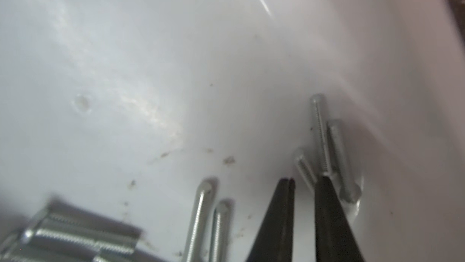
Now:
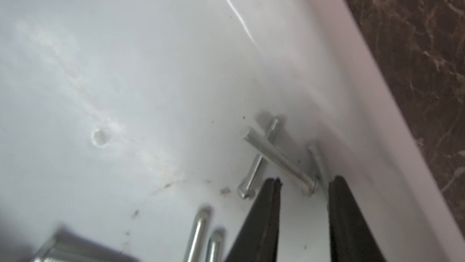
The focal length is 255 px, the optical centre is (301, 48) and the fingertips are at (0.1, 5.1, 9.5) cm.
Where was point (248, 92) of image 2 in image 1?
[249, 49]
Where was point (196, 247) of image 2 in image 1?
[201, 219]
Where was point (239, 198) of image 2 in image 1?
[245, 167]
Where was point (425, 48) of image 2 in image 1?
out of view
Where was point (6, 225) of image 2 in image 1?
out of view
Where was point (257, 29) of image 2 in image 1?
out of view
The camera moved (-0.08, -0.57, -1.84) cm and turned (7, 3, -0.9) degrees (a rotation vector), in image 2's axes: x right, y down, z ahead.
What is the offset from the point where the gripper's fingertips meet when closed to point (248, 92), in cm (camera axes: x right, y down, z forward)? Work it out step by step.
Same point in image 1: (249, 49)
Lens distortion: small
With the camera's turn undone = (249, 49) rotated by (-7, -3, 0.9) degrees = (234, 80)
Shift in x = 234 - 248 = -14 px
Pixels from centre = 234 - 301 = -67 px
Depth = (focal length × move right - pixels from centre × move ahead) / shift = (255 × (-0.08) - (-67) × (-1.84)) / (-14) = (-20.4 - 123.28) / (-14) = -143.68 / (-14) = 10.3 cm
Right of the camera ≈ -2.1 cm
Down from the camera ≈ 1.6 cm
Offset = (right, down, depth) - fingertips = (-2.1, 1.6, 10.3) - (0.1, 5.1, 9.5) = (-2.2, -3.5, 0.8) cm
Between the fingers? no
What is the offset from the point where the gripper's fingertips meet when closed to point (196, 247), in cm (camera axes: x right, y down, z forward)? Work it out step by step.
Same point in image 1: (201, 219)
Lens distortion: small
With the camera's turn undone = (201, 219) rotated by (-7, -3, 0.9) degrees = (171, 272)
Shift in x = 171 - 196 = -25 px
Pixels from centre = 171 - 301 = -130 px
Depth = (focal length × move right - pixels from centre × move ahead) / shift = (255 × (-0.08) - (-130) × (-1.84)) / (-25) = (-20.4 - 239.2) / (-25) = -259.6 / (-25) = 10.4 cm
Right of the camera ≈ -4.3 cm
Down from the camera ≈ 7.6 cm
Offset = (right, down, depth) - fingertips = (-4.3, 7.6, 10.4) - (0.1, 5.1, 9.5) = (-4.4, 2.5, 0.9) cm
Between the fingers? no
